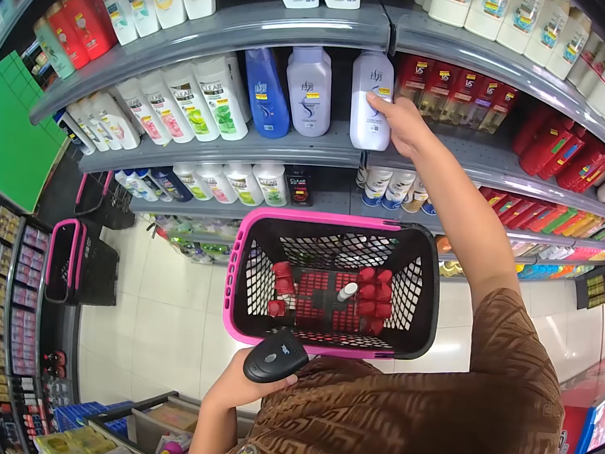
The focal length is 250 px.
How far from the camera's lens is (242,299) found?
705mm

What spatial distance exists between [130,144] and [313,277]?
0.865 metres

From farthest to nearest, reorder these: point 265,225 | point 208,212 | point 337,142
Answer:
point 208,212, point 265,225, point 337,142

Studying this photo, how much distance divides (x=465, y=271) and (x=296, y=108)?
0.422 metres

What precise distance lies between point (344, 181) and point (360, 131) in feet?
1.393

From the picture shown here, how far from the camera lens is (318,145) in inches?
20.25

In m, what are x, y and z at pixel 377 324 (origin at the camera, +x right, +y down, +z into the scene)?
(0.249, 0.325, 0.777)

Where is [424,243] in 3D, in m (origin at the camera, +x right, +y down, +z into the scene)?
(0.357, 0.045, 0.678)

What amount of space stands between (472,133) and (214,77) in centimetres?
63.7

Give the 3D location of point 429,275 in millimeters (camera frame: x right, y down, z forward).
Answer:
(357, 134, 642)

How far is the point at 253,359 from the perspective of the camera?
0.311 metres

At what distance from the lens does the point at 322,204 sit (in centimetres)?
83.2

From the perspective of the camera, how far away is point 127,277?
1577mm

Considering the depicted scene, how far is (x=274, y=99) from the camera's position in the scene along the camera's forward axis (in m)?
0.425

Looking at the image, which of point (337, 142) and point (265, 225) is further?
point (265, 225)

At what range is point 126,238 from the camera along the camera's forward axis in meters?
1.683

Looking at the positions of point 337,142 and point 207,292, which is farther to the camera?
point 207,292

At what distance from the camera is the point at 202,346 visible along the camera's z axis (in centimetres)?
142.1

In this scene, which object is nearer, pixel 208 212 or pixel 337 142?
pixel 337 142

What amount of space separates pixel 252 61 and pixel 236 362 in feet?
1.575

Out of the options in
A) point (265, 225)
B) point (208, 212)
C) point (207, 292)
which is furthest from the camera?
point (207, 292)

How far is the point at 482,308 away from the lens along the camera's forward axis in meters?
0.262

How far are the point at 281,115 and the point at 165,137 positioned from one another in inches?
11.75
